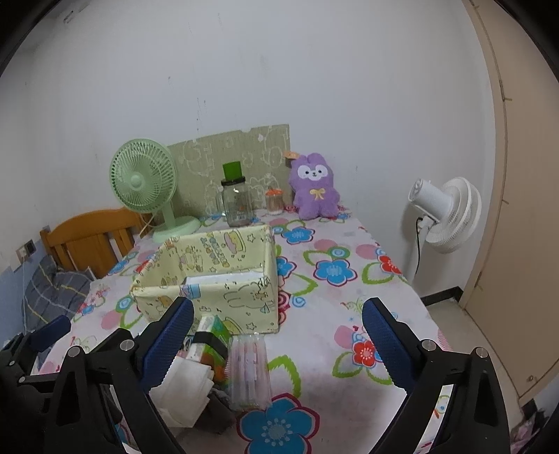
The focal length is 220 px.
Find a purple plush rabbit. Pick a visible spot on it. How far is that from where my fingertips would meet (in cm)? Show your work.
Where the fingertips would meet: at (279, 298), depth ≈ 12.9 cm
Purple plush rabbit: at (316, 187), depth ≈ 59.6 cm
Forward = object depth - fingertip depth = 59.6 - 12.9 = 46.7 cm
Right of the fingertips ≈ 10.9 cm
Down from the fingertips ≈ -18.6 cm
Total distance = sqrt(forward^2 + right^2 + down^2) = sqrt(46.7^2 + 10.9^2 + (-18.6)^2) = 51.4 cm
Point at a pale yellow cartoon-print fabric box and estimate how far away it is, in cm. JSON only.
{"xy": [216, 276], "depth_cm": 38.9}
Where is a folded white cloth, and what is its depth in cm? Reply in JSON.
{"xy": [185, 387], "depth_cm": 15.4}
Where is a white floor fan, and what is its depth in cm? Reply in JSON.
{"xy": [443, 213], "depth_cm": 56.4}
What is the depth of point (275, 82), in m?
0.559
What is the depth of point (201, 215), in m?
0.759
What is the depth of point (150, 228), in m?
0.732
